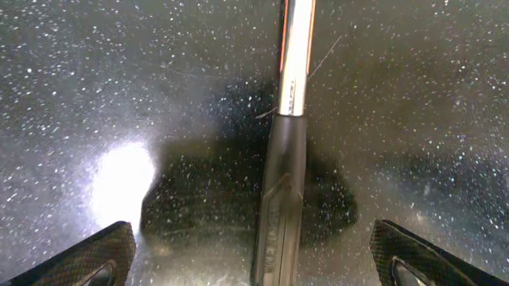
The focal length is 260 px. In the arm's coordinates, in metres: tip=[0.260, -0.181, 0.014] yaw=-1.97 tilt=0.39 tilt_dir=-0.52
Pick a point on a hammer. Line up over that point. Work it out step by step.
Hammer: at (286, 160)
Going straight down, the gripper lands at: (252, 214)
Offset right in the picture ≈ 0.012 m
Offset up in the picture ≈ 0.025 m
Picture right, in the arm's axes = (cos(yaw), sin(yaw)) = (cos(-1.97), sin(-1.97)) = (-0.389, -0.921)
Picture up, in the arm's axes = (-sin(yaw), cos(yaw)) = (0.921, -0.389)
Move = offset right × picture right + offset up × picture up = 0.012 × (-0.389, -0.921) + 0.025 × (0.921, -0.389) = (0.018, -0.021) m
Goal = tip + move = (0.260, -0.181) + (0.018, -0.021) = (0.278, -0.202) m
Length of the move = √(0.018² + (-0.021)²) = 0.028 m
Lined up to begin with (within 0.02 m)? 0.028 ≥ 0.02, so no
